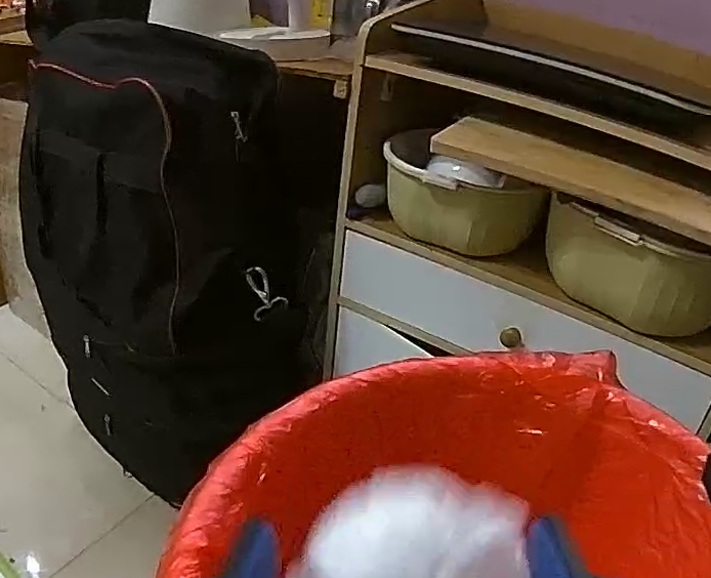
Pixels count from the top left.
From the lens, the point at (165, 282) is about 76.7 cm away.
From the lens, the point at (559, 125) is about 65.7 cm away.
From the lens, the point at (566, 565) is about 9.3 cm away.
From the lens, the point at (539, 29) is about 83.9 cm away.
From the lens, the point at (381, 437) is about 29.6 cm away.
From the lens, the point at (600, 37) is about 79.2 cm away.
